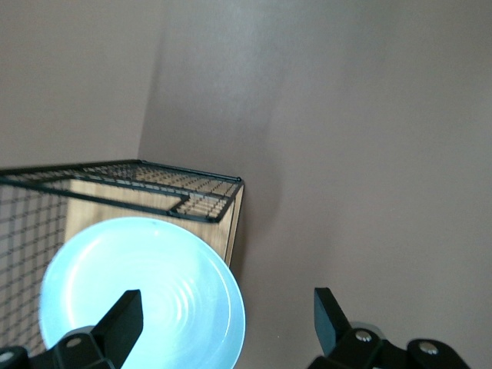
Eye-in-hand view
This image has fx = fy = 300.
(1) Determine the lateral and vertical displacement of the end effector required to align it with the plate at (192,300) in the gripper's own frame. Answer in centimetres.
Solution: Left 3.8 cm, down 5.4 cm
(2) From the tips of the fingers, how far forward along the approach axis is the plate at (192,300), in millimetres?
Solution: Approximately 97 mm
